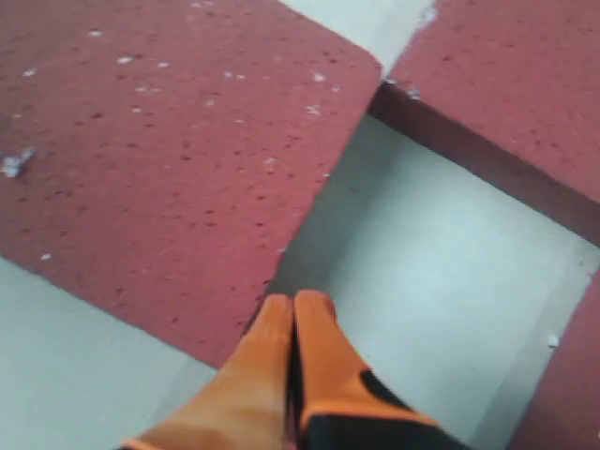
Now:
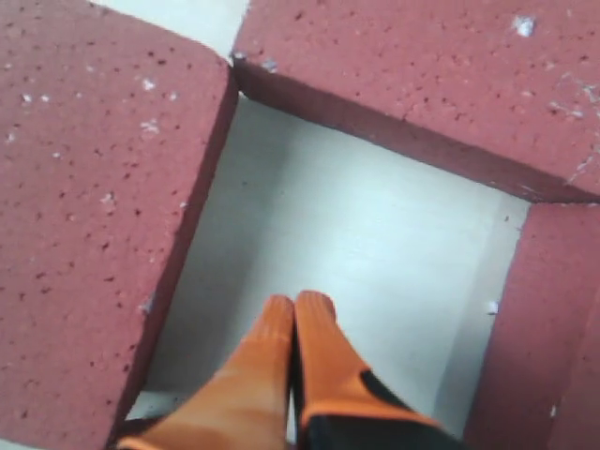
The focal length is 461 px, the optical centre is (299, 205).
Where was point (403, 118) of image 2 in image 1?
[515, 154]
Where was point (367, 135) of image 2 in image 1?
[468, 164]
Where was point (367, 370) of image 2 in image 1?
on the gripper
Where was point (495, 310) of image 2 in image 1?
[555, 344]
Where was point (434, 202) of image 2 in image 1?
[516, 233]
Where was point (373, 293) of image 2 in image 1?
[446, 303]
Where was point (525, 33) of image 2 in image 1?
out of view
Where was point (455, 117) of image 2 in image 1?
[560, 162]
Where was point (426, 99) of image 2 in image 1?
[537, 142]
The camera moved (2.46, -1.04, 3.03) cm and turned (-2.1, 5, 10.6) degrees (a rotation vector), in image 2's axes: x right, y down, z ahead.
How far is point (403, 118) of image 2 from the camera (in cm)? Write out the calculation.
Match in image 1: (515, 154)
Lens distortion: small
Corrected for the turn = (515, 154) rotated by (2.1, -5, -10.6) degrees = (455, 105)
Shift in x = 455 - 403 = 52 px
Pixels from centre = 455 - 299 = 156 px
Depth = (focal length * move right - pixels from centre * move ahead) / shift = (461 * 2.46 - 156 * 3.03) / 52 = (1134.06 - 472.68) / 52 = 661.38 / 52 = 12.7 cm
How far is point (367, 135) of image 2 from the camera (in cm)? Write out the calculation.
Match in image 1: (468, 164)
Lens distortion: small
Corrected for the turn = (468, 164) rotated by (2.1, -5, -10.6) degrees = (413, 122)
Shift in x = 413 - 367 = 46 px
Pixels from centre = 413 - 299 = 114 px
Depth = (focal length * move right - pixels from centre * move ahead) / shift = (461 * 2.46 - 114 * 3.03) / 46 = (1134.06 - 345.42) / 46 = 788.64 / 46 = 17.1 cm
